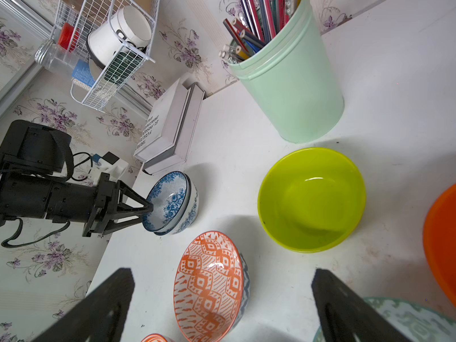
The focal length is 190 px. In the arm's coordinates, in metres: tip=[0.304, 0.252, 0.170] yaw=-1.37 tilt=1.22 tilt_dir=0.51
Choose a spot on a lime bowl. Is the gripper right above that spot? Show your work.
Lime bowl: at (311, 200)
Where the gripper would land: (323, 303)
Error right in the image ~ 0.019 m (as if seen from straight overhead; perspective puts the point's pixel left of the landing spot)
Error up in the image ~ 0.099 m
Image right, in the arm's axes = (cos(yaw), sin(yaw)) = (cos(-1.37), sin(-1.37)) = (0.199, -0.980)
Image up, in the arm's axes = (-sin(yaw), cos(yaw)) = (0.980, 0.199)
Move = error right * image right + error up * image up = 0.019 * (0.199, -0.980) + 0.099 * (0.980, 0.199) = (0.101, 0.001) m
New position = tip + move = (0.304, 0.252) + (0.101, 0.001) = (0.405, 0.253) m
Length of the move = sqrt(0.101**2 + 0.001**2) = 0.101 m
Lined up (within 0.02 m)? 0.101 >= 0.02, so no
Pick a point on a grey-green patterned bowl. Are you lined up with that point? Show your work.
Grey-green patterned bowl: at (423, 325)
Where the gripper would land: (323, 303)
Error right in the image ~ 0.070 m
Error up in the image ~ -0.017 m
Image right, in the arm's axes = (cos(yaw), sin(yaw)) = (cos(-1.37), sin(-1.37)) = (0.199, -0.980)
Image up, in the arm's axes = (-sin(yaw), cos(yaw)) = (0.980, 0.199)
Move = error right * image right + error up * image up = 0.070 * (0.199, -0.980) + (-0.017) * (0.980, 0.199) = (-0.003, -0.072) m
New position = tip + move = (0.304, 0.252) + (-0.003, -0.072) = (0.301, 0.180) m
Length of the move = sqrt((-0.003)**2 + (-0.072)**2) = 0.072 m
Lined up (within 0.02 m)? 0.072 >= 0.02, so no
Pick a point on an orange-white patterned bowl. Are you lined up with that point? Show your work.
Orange-white patterned bowl: at (212, 280)
Where the gripper would land: (323, 303)
Error right in the image ~ -0.141 m
Error up in the image ~ 0.030 m
Image right, in the arm's axes = (cos(yaw), sin(yaw)) = (cos(-1.37), sin(-1.37)) = (0.199, -0.980)
Image up, in the arm's axes = (-sin(yaw), cos(yaw)) = (0.980, 0.199)
Move = error right * image right + error up * image up = -0.141 * (0.199, -0.980) + 0.030 * (0.980, 0.199) = (0.001, 0.144) m
New position = tip + move = (0.304, 0.252) + (0.001, 0.144) = (0.305, 0.396) m
Length of the move = sqrt(0.001**2 + 0.144**2) = 0.144 m
Lined up (within 0.02 m)? 0.144 >= 0.02, so no
